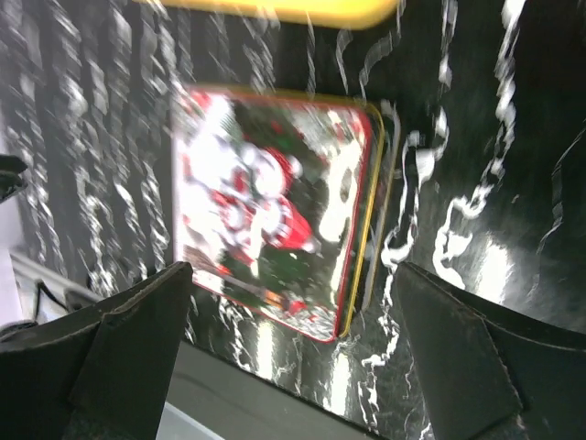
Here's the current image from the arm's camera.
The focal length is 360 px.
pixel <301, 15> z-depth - 11 inches
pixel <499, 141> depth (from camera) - 9 inches
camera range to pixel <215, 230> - 11 inches
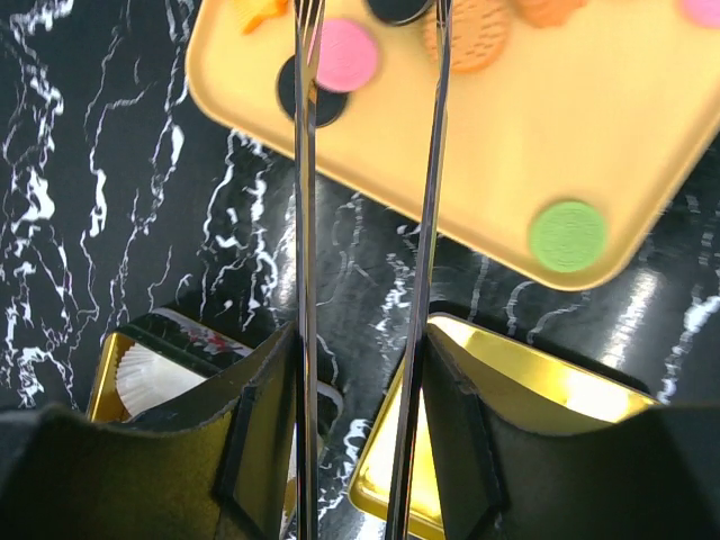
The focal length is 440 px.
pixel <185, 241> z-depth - 13 inches
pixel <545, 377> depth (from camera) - 12 inches
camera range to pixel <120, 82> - 12 inches
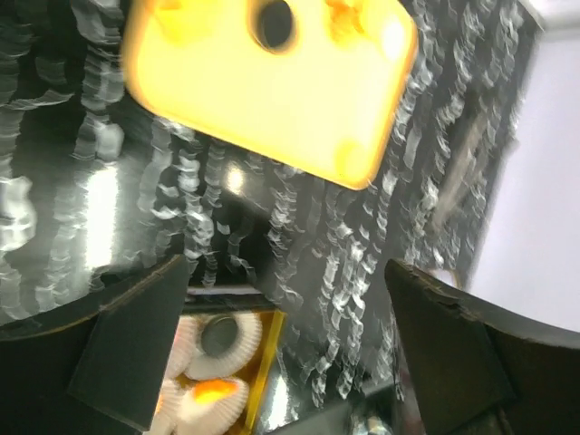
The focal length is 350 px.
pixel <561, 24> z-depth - 27 inches
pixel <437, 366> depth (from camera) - 4 inches
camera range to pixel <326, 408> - 22 inches
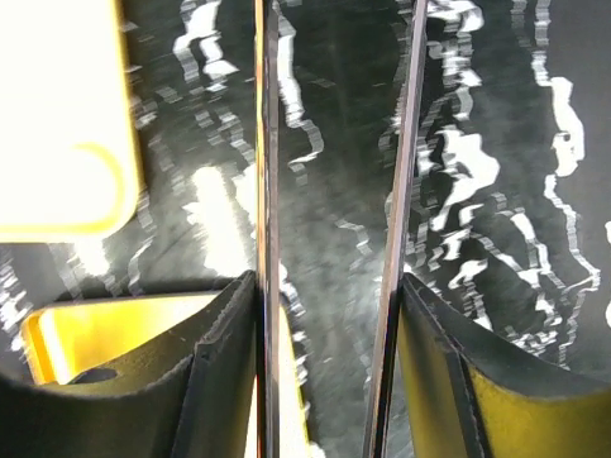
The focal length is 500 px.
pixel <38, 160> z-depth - 12 inches
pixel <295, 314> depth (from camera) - 12 inches
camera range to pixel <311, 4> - 10 inches
